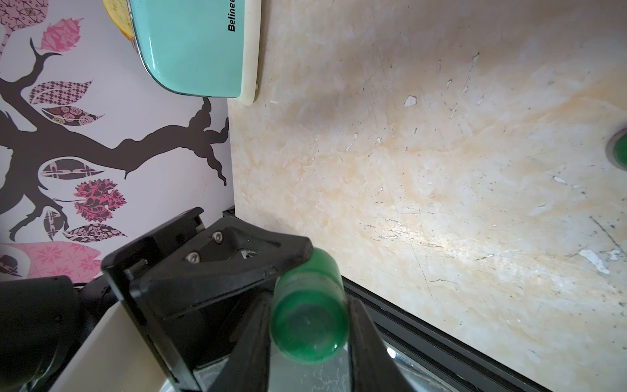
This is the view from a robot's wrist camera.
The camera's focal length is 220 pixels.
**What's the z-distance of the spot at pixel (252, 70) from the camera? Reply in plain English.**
Maybe 0.411 metres.

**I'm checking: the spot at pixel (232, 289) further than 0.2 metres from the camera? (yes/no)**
No

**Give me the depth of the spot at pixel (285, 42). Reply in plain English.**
About 0.380 metres from the camera.

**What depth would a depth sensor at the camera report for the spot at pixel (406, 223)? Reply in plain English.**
Looks like 0.286 metres.

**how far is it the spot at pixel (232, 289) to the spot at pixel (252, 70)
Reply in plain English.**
Approximately 0.401 metres.

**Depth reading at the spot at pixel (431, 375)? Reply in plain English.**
Its depth is about 0.294 metres.

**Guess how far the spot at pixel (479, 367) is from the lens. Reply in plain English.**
Its depth is about 0.257 metres.

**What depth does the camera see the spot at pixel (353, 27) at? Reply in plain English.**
Its depth is about 0.293 metres.

